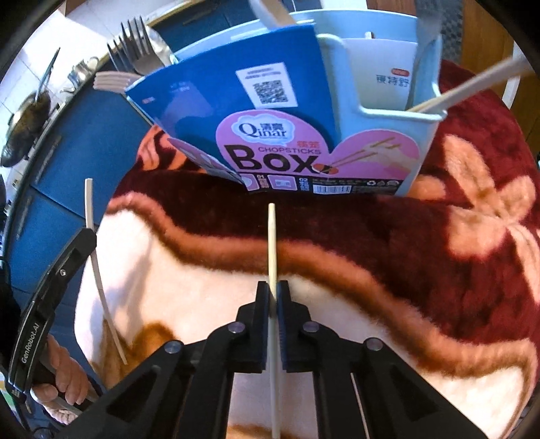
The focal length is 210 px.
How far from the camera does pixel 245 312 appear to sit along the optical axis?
3.61 inches

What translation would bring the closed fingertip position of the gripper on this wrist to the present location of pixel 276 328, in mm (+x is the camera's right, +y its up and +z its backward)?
(2, -20, 14)

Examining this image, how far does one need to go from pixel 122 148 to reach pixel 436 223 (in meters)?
0.733

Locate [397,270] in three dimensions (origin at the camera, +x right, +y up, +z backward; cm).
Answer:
(7.5, -2.2, -10.5)

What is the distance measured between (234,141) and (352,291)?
0.107 meters

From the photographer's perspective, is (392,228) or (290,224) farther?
(290,224)

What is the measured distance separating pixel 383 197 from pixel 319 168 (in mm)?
52

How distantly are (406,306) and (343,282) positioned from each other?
4.3cm

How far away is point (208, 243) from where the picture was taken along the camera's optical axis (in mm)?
153

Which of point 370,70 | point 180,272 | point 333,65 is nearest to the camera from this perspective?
point 333,65

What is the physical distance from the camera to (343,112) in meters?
0.072

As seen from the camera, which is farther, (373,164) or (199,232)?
(199,232)

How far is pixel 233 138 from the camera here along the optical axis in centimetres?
10.2

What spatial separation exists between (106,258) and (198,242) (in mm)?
163

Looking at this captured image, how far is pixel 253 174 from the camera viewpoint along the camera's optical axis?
0.137 meters

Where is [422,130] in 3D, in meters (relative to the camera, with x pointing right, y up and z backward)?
(0.069, 0.048, -0.067)

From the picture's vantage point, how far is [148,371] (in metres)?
0.050

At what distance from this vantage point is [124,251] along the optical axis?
0.191 metres

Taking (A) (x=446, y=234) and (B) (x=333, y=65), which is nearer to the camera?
(B) (x=333, y=65)

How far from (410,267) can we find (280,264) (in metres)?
0.082

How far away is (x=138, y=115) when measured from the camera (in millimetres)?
465

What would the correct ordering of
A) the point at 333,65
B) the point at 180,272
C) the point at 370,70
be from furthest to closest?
the point at 180,272
the point at 370,70
the point at 333,65

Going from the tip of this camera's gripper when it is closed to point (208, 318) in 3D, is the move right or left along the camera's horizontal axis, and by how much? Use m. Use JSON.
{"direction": "left", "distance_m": 0.045}

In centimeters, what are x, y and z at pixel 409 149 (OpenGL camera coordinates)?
(7.0, 4.3, -8.0)

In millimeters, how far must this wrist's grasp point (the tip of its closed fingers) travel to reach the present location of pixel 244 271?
23

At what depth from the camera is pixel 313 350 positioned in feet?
0.228

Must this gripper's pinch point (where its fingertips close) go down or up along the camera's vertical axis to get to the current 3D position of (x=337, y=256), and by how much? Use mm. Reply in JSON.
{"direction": "up", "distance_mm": 23}
